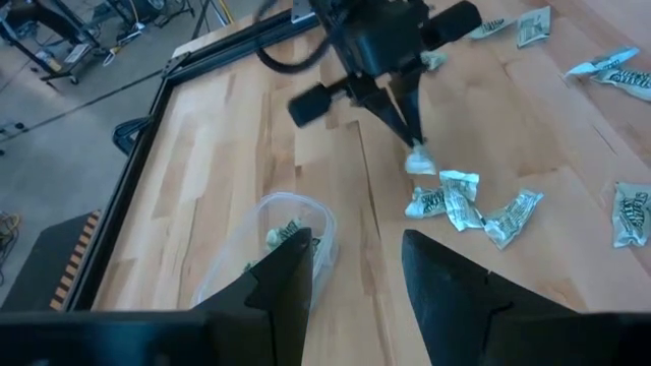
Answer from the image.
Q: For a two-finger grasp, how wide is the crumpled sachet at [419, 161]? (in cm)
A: 2.6
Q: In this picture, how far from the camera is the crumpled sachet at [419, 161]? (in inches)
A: 12.7
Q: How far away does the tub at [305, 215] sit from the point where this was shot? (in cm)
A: 35.5
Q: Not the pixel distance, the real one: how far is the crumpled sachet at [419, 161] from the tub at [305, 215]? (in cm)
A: 13.1
